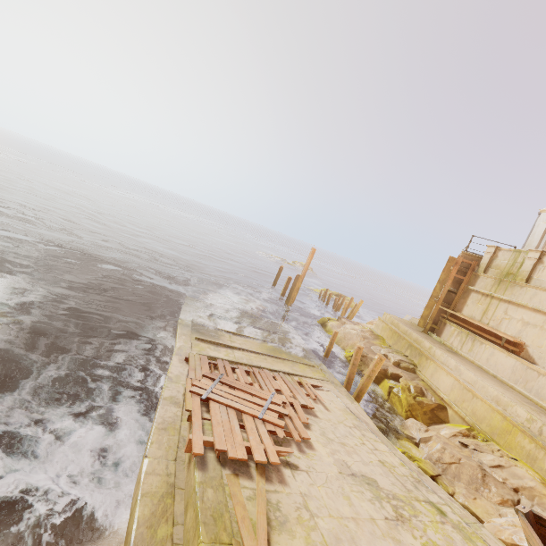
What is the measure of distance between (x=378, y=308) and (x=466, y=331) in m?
35.6

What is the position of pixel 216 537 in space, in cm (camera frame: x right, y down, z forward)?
(-77, 359, 382)

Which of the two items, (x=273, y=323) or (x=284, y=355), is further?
(x=273, y=323)

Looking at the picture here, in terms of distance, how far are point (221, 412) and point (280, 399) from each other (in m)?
2.21

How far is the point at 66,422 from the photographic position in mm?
6903

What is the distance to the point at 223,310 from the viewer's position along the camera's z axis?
17.2 meters

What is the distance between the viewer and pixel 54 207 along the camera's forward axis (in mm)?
31839

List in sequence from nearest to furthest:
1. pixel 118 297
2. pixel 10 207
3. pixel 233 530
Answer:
pixel 233 530 → pixel 118 297 → pixel 10 207

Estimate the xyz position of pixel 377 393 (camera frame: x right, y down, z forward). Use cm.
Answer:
(496, 576, 1352)

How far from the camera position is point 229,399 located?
7.34 meters

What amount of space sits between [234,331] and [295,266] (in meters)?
43.6

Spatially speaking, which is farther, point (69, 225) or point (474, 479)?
point (69, 225)

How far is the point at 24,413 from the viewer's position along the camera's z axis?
668 centimetres

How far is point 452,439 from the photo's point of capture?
392 inches

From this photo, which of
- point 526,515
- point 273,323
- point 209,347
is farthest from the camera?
point 273,323

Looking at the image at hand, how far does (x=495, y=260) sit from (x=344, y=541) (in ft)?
49.9

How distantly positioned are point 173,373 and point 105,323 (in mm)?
5761

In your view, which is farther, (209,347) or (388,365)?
(388,365)

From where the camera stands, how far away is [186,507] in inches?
184

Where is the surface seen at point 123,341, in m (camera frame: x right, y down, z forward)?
(-5.97, 2.77, 11.38)

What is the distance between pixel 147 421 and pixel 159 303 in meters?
9.78

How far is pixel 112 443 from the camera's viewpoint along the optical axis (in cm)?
682

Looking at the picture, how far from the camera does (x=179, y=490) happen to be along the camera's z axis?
16.5 ft
